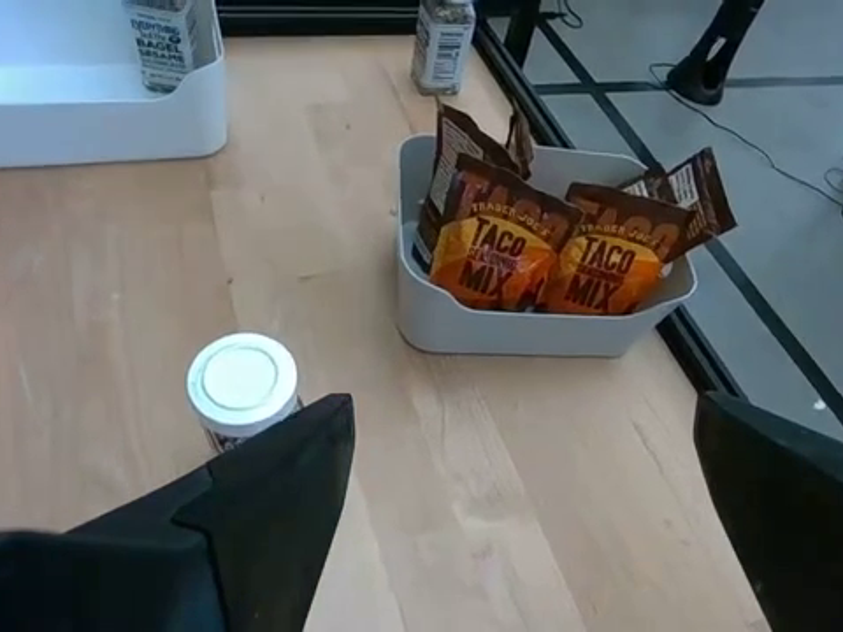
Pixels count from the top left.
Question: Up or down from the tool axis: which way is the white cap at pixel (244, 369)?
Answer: down

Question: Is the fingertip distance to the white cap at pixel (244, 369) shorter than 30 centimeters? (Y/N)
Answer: Y

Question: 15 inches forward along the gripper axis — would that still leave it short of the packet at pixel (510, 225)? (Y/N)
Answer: N

